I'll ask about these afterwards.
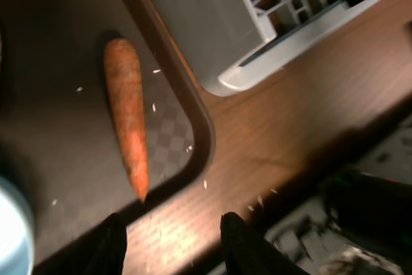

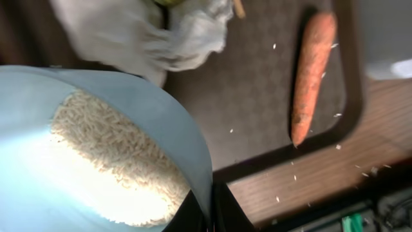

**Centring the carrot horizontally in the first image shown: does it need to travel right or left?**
Right

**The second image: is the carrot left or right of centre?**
Right

